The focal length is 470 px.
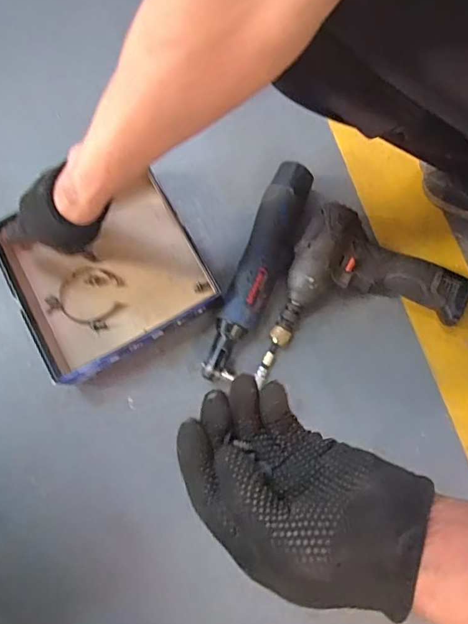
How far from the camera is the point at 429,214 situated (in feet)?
1.968

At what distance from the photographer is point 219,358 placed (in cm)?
53.2

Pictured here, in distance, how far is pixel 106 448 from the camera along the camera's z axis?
0.561 metres

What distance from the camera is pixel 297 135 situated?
0.601m

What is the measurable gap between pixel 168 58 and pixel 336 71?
0.112 m

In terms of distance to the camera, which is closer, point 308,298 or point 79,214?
point 79,214

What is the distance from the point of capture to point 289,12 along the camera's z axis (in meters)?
0.260

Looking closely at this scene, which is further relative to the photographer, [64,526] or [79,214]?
[64,526]

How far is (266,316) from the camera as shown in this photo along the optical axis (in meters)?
0.558

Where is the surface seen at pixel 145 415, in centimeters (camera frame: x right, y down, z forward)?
(-10.2, 11.8, 56.5)

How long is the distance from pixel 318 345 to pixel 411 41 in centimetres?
35.6

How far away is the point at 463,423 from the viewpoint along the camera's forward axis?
1.801 feet

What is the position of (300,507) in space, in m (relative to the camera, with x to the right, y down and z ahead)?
(0.034, 0.096, 0.242)

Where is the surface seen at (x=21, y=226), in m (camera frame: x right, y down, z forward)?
(-0.214, -0.089, 0.478)

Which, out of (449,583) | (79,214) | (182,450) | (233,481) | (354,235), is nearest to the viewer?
(449,583)

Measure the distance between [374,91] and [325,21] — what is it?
0.059 metres

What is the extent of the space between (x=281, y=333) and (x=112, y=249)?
9.22 inches

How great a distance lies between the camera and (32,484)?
555 millimetres

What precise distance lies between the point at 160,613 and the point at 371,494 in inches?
15.77

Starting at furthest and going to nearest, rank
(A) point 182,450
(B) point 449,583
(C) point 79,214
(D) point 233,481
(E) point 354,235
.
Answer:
(E) point 354,235 → (C) point 79,214 → (A) point 182,450 → (D) point 233,481 → (B) point 449,583

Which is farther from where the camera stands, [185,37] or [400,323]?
[400,323]

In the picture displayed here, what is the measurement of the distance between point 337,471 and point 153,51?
27.9cm

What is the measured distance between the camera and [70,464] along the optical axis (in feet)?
1.828
